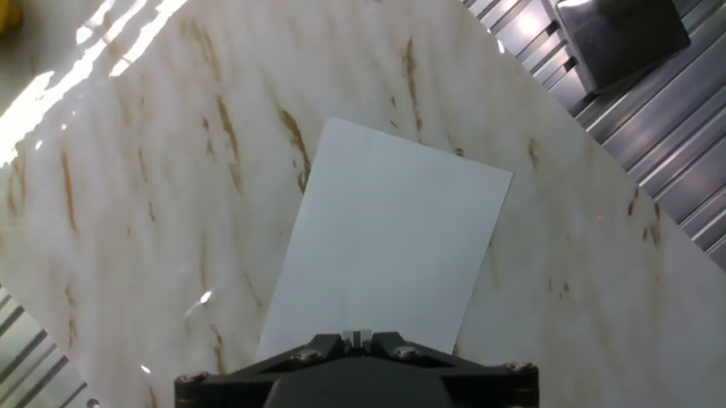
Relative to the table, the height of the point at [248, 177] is 0.00 metres.
